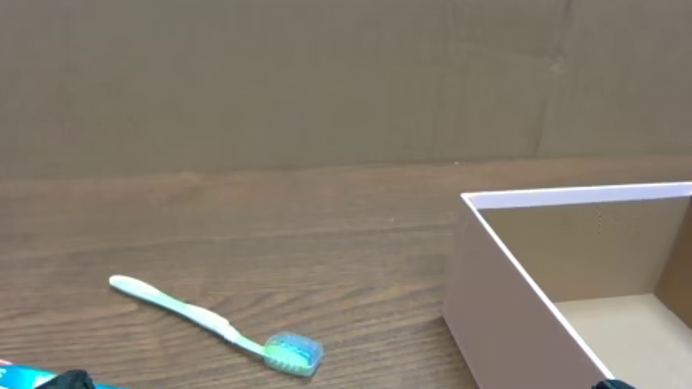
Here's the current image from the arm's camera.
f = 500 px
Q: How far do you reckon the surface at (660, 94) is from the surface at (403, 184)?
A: Roughly 14.8 inches
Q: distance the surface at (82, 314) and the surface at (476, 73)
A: Roughly 19.2 inches
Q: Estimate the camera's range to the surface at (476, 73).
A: Roughly 24.0 inches
